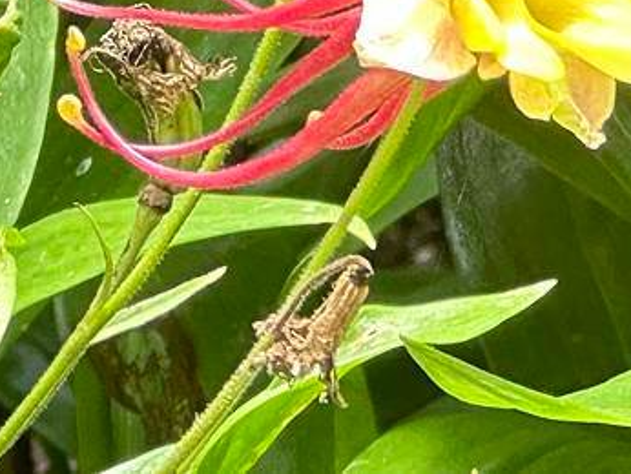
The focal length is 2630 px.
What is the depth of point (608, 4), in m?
0.289
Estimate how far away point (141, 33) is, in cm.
29.5
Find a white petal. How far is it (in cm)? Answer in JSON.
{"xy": [409, 30], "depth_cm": 27.3}
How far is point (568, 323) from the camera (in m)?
0.498
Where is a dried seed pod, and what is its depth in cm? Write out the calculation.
Pixel: (318, 327)
Edge pixels: (285, 378), (358, 256)
Size in pixels = sqrt((358 - 285)^2 + (378 - 256)^2) = 142 px
Physical size ≈ 1.5 cm
Distance = focal length * physical size / size in pixels = 2630 * 1.5 / 142 = 27.8 cm
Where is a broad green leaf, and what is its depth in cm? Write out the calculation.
Pixel: (351, 356)
Edge pixels: (110, 473), (551, 283)
Size in pixels = sqrt((551 - 110)^2 + (473 - 283)^2) = 480 px
Physical size ≈ 6.3 cm
Distance = focal length * physical size / size in pixels = 2630 * 6.3 / 480 = 34.5 cm
